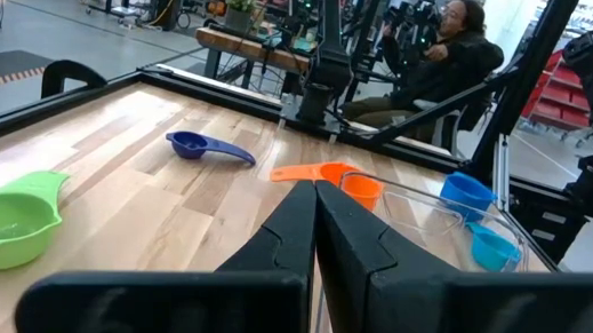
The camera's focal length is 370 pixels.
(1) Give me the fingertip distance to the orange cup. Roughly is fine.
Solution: approx. 0.38 m
